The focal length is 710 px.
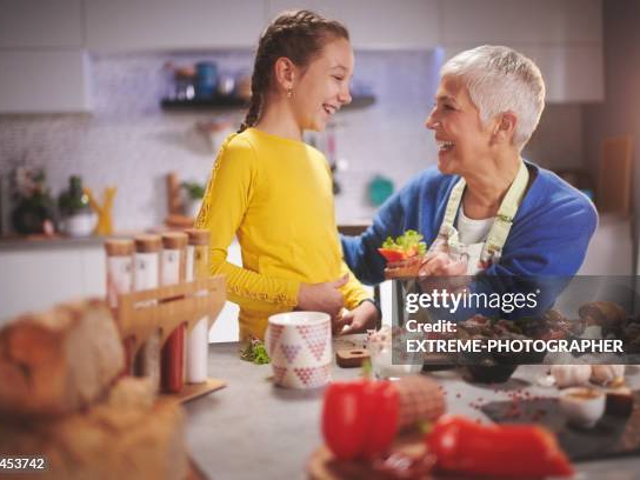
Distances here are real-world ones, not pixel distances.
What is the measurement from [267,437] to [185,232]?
0.38m

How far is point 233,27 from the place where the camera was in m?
3.96

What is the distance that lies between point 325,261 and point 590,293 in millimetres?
1109

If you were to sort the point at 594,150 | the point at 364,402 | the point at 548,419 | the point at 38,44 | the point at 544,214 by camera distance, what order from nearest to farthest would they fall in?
the point at 364,402 < the point at 548,419 < the point at 544,214 < the point at 38,44 < the point at 594,150

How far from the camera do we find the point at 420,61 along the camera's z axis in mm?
4552

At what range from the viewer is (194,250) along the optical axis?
1.21 meters

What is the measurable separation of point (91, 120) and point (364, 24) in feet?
5.80

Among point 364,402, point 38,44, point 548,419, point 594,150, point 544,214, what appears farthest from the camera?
point 594,150

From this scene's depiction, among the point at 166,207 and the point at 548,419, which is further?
the point at 166,207

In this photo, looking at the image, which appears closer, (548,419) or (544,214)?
(548,419)

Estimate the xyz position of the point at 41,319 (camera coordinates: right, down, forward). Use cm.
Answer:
(-33, 9, 84)

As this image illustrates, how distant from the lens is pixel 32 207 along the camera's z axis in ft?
13.6

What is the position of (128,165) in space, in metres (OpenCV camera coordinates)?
(-1.19, -0.47, 4.45)

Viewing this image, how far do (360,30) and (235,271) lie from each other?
274 cm

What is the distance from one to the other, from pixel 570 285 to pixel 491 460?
1291 millimetres

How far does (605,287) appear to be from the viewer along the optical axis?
126 inches

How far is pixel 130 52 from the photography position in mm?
4168

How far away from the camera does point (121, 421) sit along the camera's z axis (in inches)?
32.9

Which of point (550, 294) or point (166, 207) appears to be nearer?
point (550, 294)

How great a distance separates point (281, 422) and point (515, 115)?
1140mm

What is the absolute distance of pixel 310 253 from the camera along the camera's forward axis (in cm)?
186

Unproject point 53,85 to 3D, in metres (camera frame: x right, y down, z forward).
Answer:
(-1.47, -0.86, 3.94)

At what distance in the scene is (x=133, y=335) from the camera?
3.57 feet
